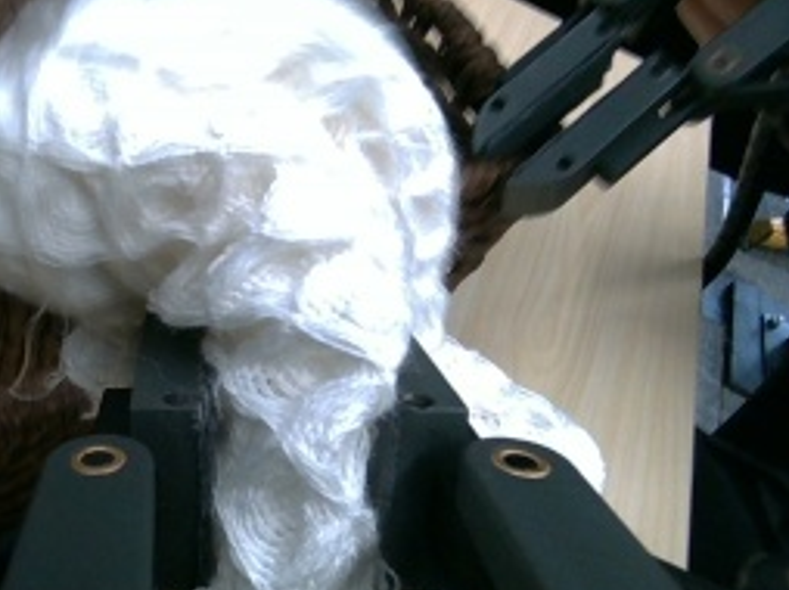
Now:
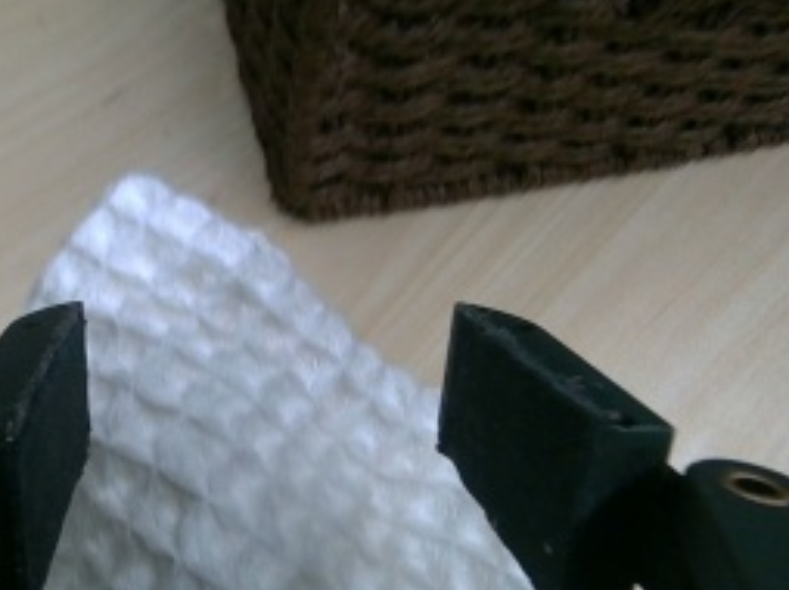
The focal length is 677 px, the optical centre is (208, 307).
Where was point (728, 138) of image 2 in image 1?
hidden
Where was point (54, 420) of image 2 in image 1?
on the gripper
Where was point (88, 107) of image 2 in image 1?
out of view
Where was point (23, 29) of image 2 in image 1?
out of view
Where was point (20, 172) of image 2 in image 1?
out of view
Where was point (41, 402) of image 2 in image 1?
on the gripper
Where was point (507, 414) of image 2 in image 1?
on the gripper
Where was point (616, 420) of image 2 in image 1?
on the gripper
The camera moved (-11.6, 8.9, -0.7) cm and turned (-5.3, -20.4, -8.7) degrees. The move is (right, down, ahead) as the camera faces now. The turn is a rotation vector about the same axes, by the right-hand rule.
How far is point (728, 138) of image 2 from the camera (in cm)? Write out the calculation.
Match in image 1: hidden, so can't triangulate
Depth by eye ≈ 21.8 cm
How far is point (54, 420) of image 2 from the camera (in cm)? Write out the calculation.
Match in image 1: it moves with the camera, so can't triangulate
Depth by eye ≈ 8.2 cm
